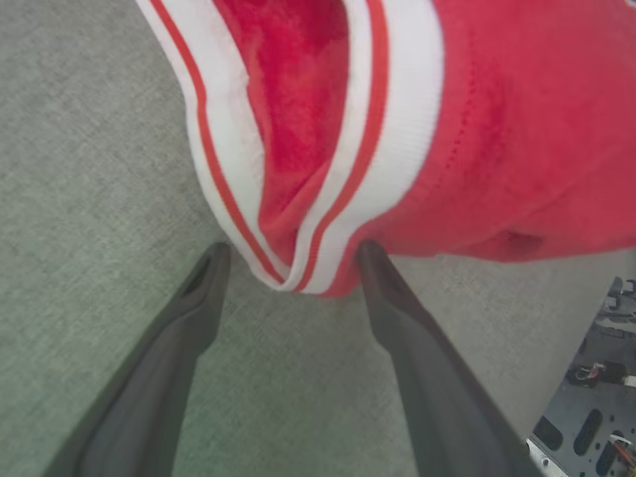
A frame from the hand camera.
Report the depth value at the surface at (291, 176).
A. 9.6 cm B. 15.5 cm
A. 9.6 cm
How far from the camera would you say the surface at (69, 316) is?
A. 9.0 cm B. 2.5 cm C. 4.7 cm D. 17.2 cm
A. 9.0 cm
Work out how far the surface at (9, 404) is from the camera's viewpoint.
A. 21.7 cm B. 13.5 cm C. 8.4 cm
C. 8.4 cm
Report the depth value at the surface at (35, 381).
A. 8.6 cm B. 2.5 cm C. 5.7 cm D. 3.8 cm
A. 8.6 cm
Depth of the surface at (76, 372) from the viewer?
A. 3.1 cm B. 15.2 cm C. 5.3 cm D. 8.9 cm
D. 8.9 cm
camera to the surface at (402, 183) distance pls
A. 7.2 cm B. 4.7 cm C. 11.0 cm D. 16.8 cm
A. 7.2 cm
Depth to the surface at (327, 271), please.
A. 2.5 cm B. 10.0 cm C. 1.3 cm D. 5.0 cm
B. 10.0 cm
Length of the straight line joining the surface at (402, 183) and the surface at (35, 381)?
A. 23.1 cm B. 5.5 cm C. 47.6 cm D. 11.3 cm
D. 11.3 cm
